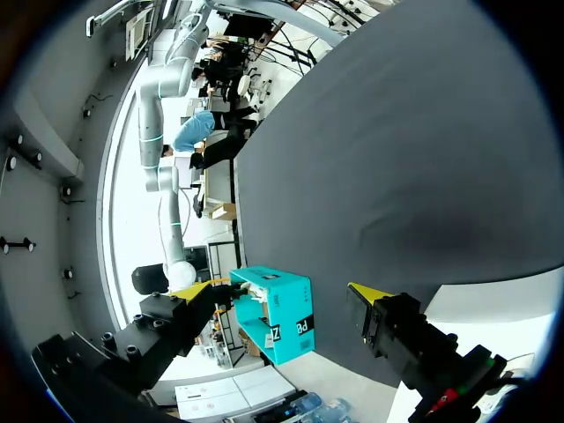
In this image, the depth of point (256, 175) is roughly 881 mm.
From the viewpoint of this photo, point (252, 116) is 2893 mm away.
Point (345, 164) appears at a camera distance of 426 mm.
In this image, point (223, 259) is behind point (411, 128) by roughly 2994 mm.
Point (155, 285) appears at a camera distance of 1686 mm.
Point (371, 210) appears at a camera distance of 372 mm.
